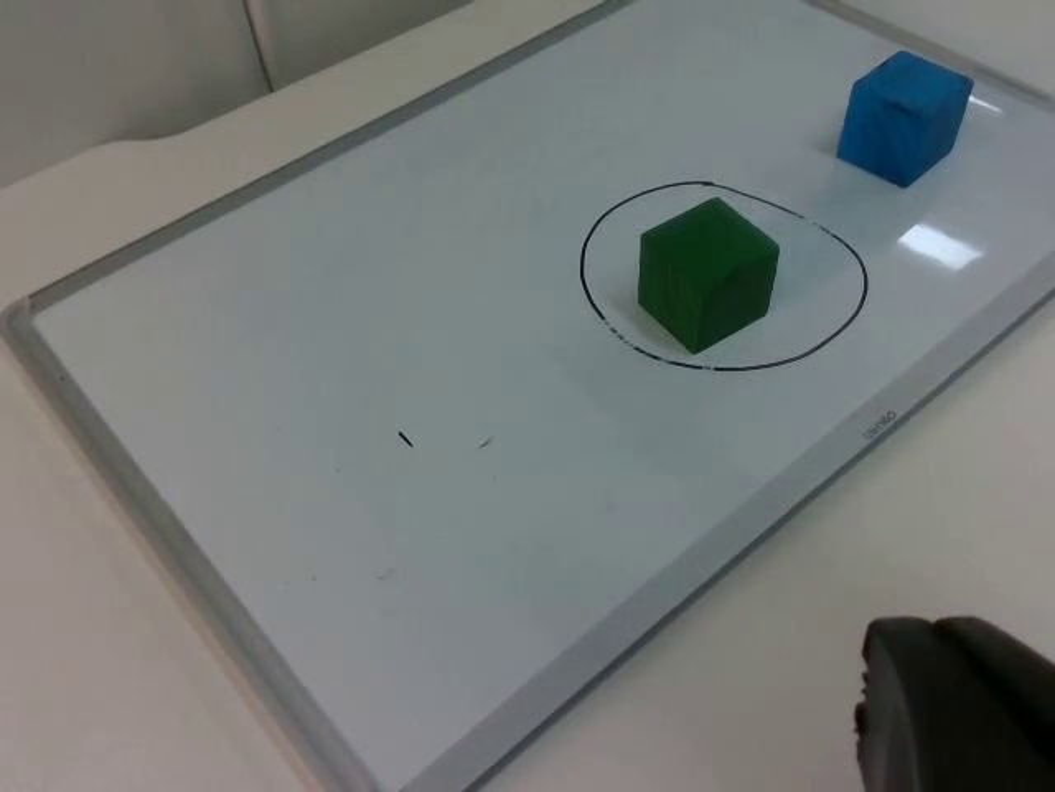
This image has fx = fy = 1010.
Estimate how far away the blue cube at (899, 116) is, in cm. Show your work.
Physical span ≈ 7.0 cm
Edge pixels: (851, 96), (956, 141)
Apparent span = √((956 − 851)² + (141 − 96)²) = 114 px
Distance from the camera = focal length × physical span ÷ apparent span = 1010 × 7.0 ÷ 114 = 62.0 cm
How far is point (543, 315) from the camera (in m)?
0.553
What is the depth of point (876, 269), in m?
0.559
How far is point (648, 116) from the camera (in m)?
0.670
